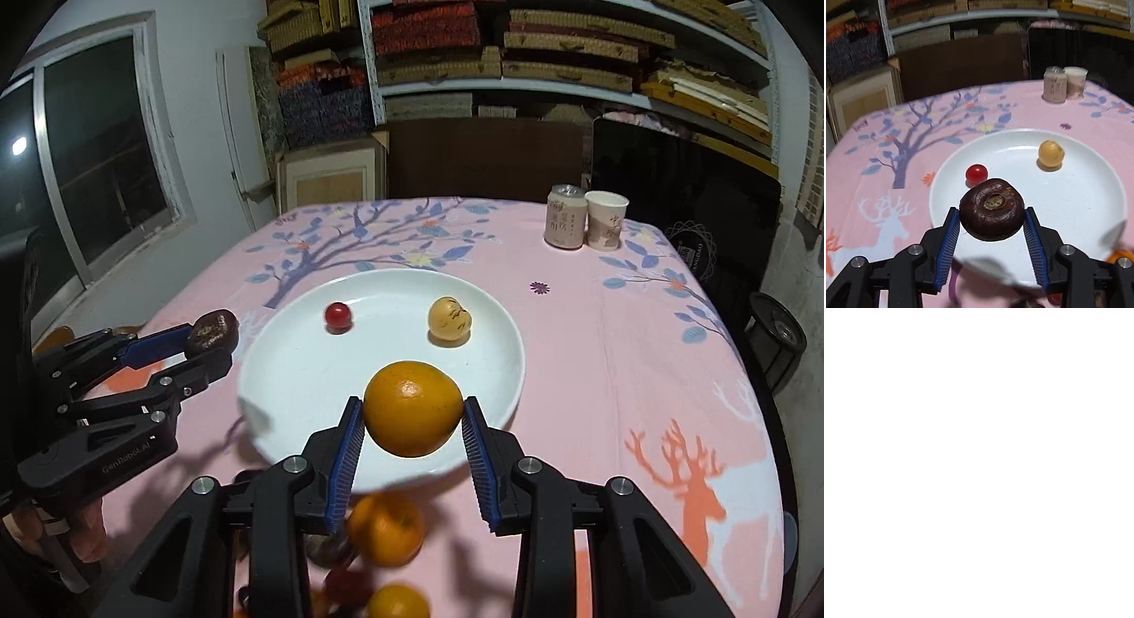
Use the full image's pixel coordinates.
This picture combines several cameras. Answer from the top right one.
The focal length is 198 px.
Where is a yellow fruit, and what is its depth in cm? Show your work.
Pixel: (1050, 152)
Opposite edges: (1044, 165), (1056, 142)
Size in the image = √((1056 − 1044)² + (165 − 142)²) = 26 px
Real size ≈ 4.0 cm
Depth = focal length × real size ÷ size in the image = 198 × 4.0 ÷ 26 = 30.5 cm
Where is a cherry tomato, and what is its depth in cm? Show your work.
Pixel: (976, 173)
Opposite edges: (965, 180), (986, 168)
Size in the image = √((986 − 965)² + (180 − 168)²) = 24 px
Real size ≈ 3.3 cm
Depth = focal length × real size ÷ size in the image = 198 × 3.3 ÷ 24 = 27.2 cm
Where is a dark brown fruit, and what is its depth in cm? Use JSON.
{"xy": [992, 210], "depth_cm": 11.6}
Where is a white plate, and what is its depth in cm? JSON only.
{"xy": [1106, 178], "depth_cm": 25.3}
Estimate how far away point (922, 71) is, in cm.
114.9
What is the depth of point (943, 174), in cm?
27.3
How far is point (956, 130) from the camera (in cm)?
42.9
